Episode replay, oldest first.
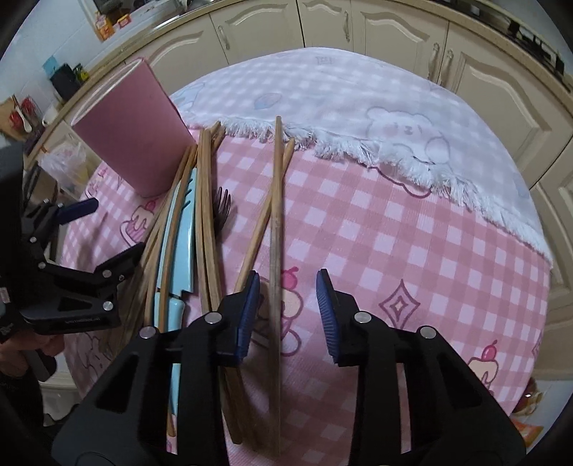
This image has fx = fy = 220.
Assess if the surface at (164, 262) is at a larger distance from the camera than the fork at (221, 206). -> No
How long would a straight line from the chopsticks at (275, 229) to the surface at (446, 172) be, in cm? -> Around 13.5 centimetres
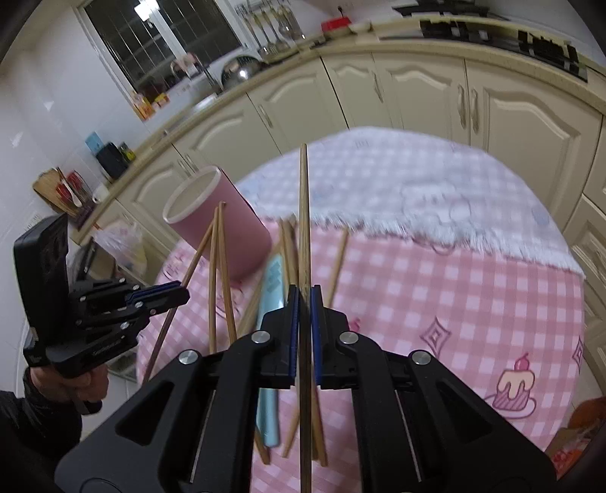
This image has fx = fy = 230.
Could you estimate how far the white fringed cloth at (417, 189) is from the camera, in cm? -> Around 23.8 centimetres
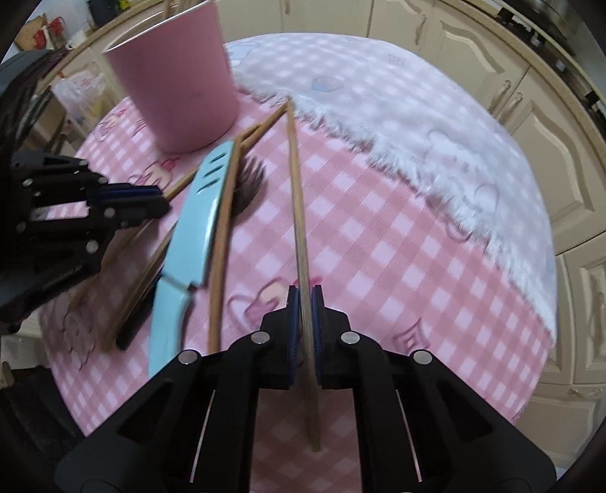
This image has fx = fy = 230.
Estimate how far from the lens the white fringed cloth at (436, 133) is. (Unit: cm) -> Around 16.6 centimetres
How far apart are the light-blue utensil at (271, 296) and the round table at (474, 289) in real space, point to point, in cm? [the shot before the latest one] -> Around 18.5 centimetres
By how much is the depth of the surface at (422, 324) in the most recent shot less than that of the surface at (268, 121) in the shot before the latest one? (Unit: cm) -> 95.1 centimetres
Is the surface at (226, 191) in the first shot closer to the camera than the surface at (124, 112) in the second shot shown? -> Yes
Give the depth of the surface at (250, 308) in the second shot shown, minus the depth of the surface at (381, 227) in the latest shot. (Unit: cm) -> 9.3 centimetres
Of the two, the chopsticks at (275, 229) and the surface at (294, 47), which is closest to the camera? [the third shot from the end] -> The chopsticks at (275, 229)
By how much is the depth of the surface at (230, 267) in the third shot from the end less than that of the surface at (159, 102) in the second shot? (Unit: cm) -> 104.3 centimetres
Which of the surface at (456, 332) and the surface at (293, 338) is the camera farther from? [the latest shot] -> The surface at (456, 332)
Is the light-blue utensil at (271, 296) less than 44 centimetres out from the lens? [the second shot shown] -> Yes
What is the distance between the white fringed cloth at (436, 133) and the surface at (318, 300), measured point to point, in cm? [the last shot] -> Around 17.0 centimetres
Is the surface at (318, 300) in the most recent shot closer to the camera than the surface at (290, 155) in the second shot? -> Yes
